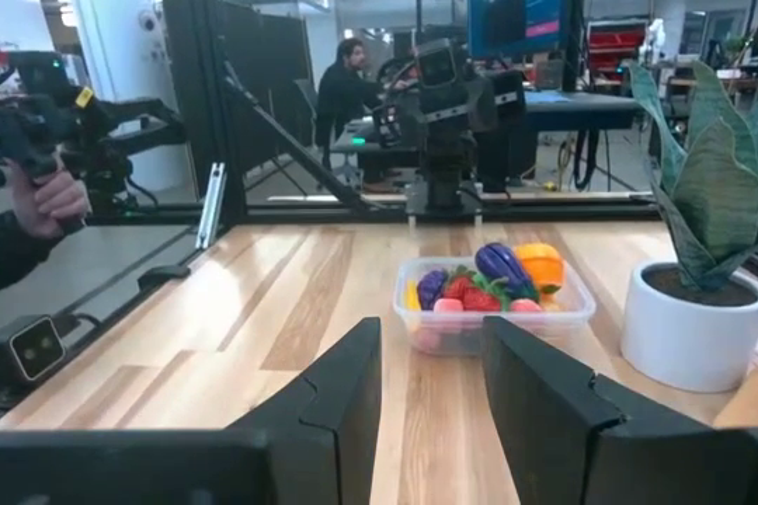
**depth from camera for the strawberry at [479, 302]
Give it in inches.**
15.5 inches, roughly.

**Which way must you shift to be aligned with the strawberry at [479, 302]: left or right?**
Right!

